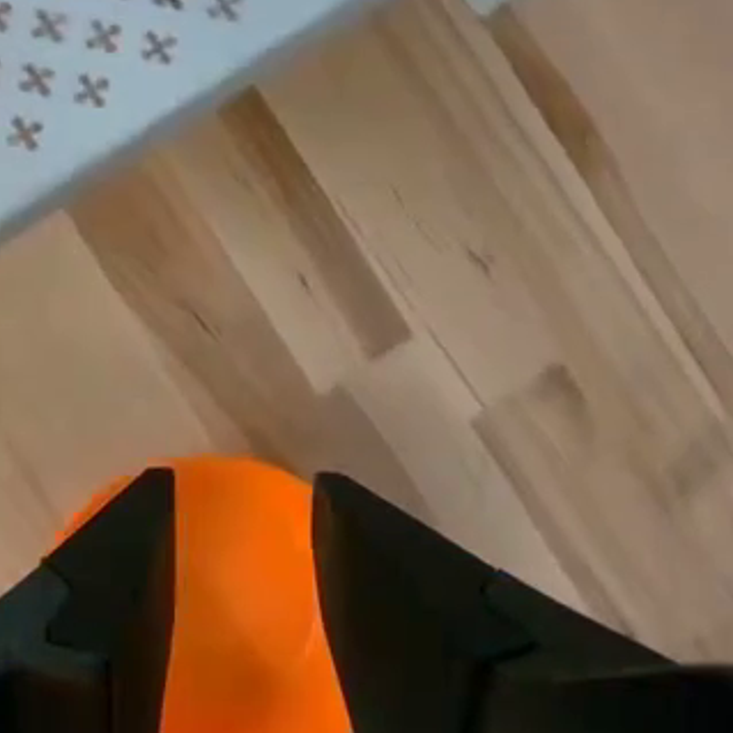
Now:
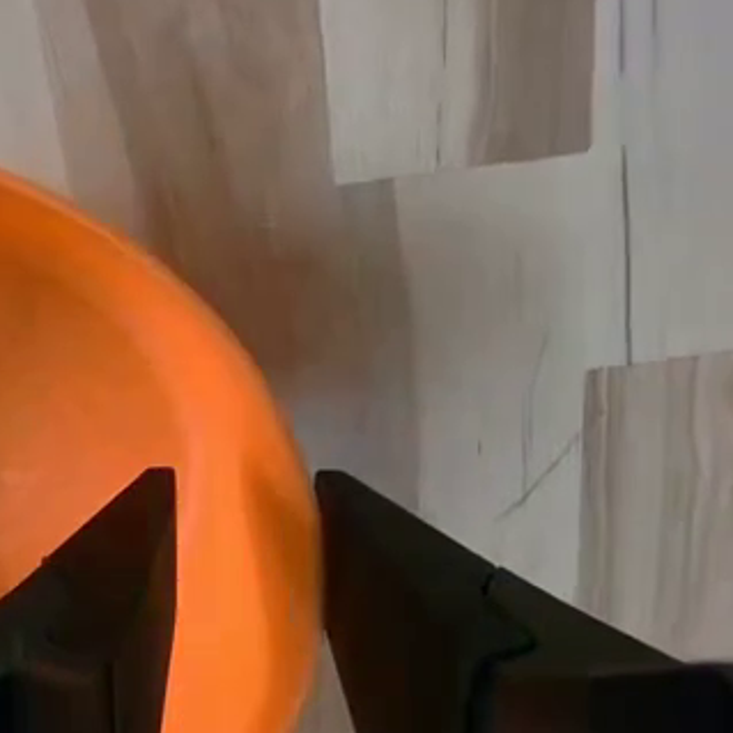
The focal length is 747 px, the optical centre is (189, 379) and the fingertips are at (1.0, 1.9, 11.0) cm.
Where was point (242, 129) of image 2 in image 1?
[267, 387]
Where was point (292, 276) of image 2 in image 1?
[322, 442]
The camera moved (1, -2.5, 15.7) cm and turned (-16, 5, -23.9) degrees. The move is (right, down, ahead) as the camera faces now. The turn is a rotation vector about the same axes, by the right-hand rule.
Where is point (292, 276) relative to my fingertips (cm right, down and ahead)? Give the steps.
In image 1: (322, 442)
Lens distortion: small, but there's too little parallax to triangulate reliably
Estimated depth ≈ 13.0 cm
Right of the camera = (x - centre x) × depth / focal length = (292 - 189) × 13.0 / 747 = 1.8 cm
Down from the camera = (y - centre y) × depth / focal length = (276 - 379) × 13.0 / 747 = -1.8 cm
From the fingertips = (right, down, depth) - fingertips = (1.8, -1.8, 13.0) - (1.0, 1.9, 11.0) = (0.8, -3.7, 2.0) cm
Would closing now pinch that exact spot? no
